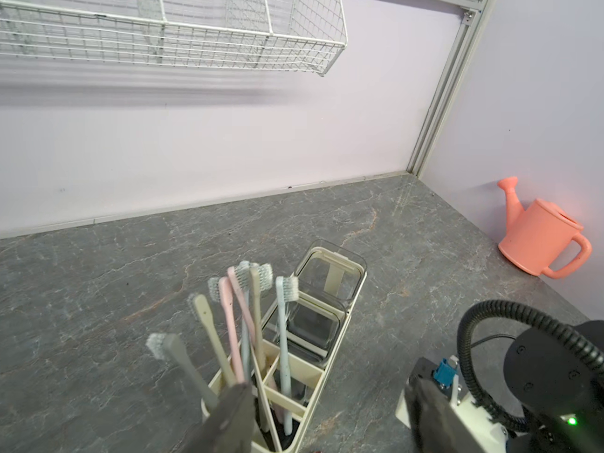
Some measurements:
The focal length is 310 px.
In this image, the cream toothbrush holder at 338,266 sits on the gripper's right.
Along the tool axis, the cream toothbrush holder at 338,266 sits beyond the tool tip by 28.7 cm.
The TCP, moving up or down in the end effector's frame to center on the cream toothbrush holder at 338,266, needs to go 15.0 cm down.
